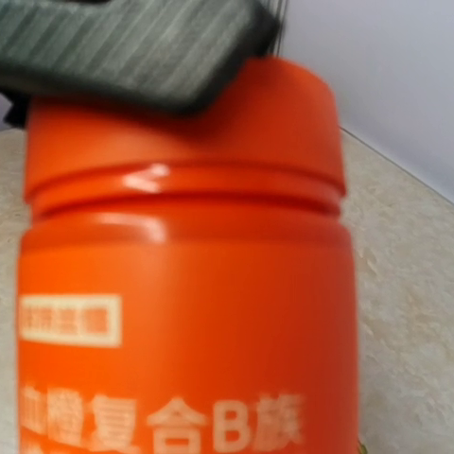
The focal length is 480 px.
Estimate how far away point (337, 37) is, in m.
0.764
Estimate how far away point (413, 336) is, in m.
0.433
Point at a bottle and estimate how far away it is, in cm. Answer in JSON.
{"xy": [187, 309], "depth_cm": 4.8}
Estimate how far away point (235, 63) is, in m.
0.045
